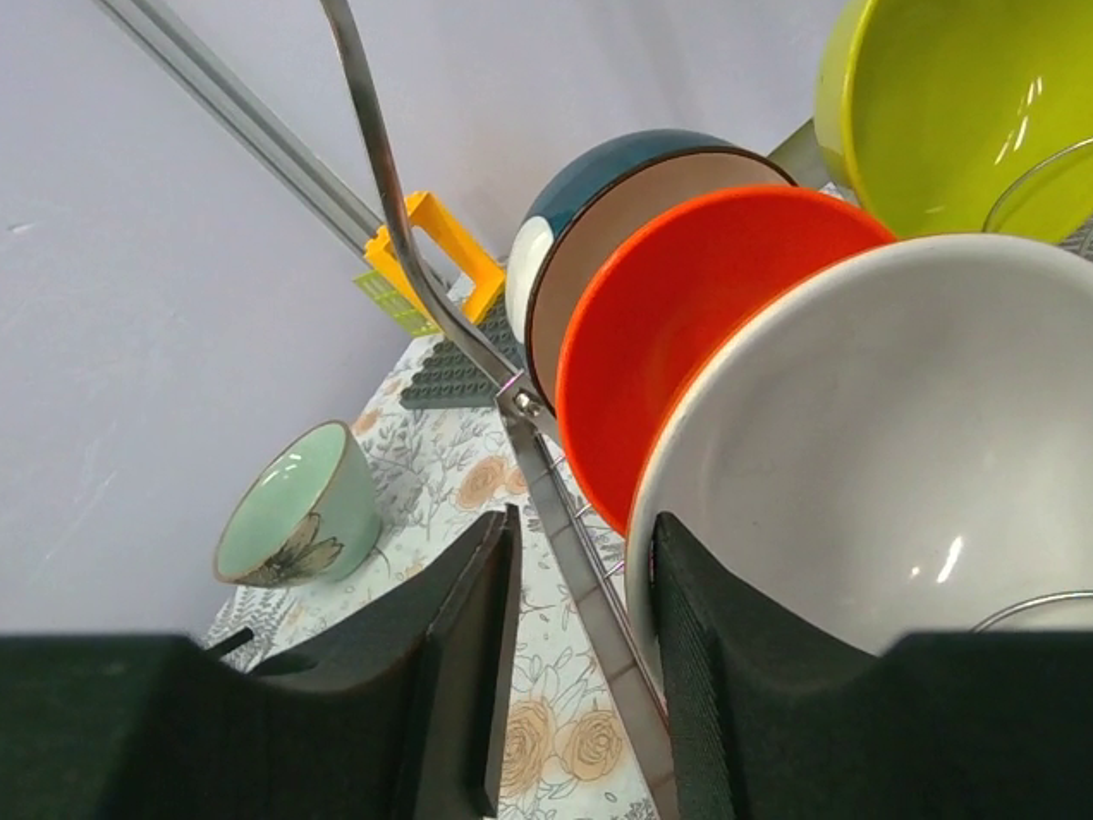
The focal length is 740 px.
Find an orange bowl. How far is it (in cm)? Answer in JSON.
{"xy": [738, 243], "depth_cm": 20.5}
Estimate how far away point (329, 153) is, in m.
0.655
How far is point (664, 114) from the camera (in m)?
0.470
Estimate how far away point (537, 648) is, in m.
0.327
